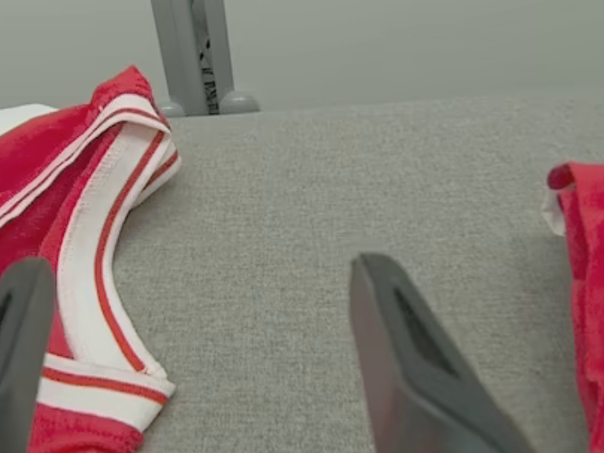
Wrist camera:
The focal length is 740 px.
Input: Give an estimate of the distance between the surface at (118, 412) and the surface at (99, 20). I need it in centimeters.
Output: About 53.3 cm
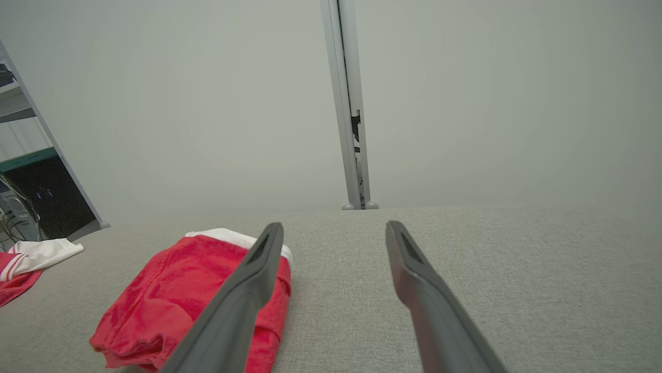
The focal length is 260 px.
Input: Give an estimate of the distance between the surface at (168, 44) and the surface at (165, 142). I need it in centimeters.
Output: About 27.5 cm
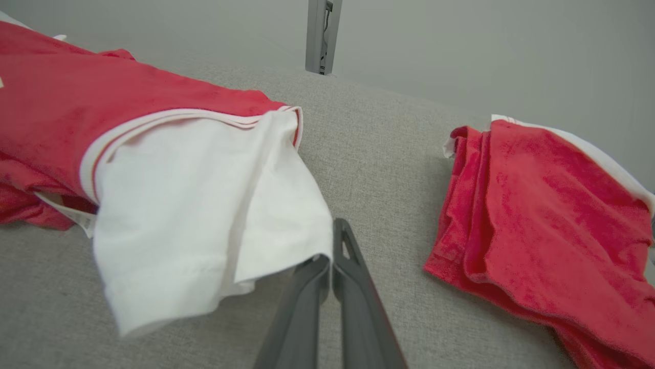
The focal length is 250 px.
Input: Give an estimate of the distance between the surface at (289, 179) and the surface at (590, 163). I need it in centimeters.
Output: About 21.1 cm
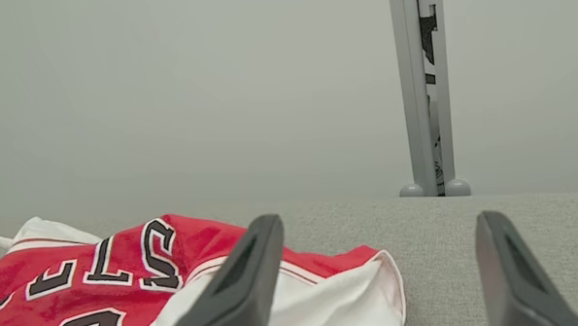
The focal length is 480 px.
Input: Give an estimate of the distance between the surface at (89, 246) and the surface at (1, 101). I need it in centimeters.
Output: About 73.9 cm
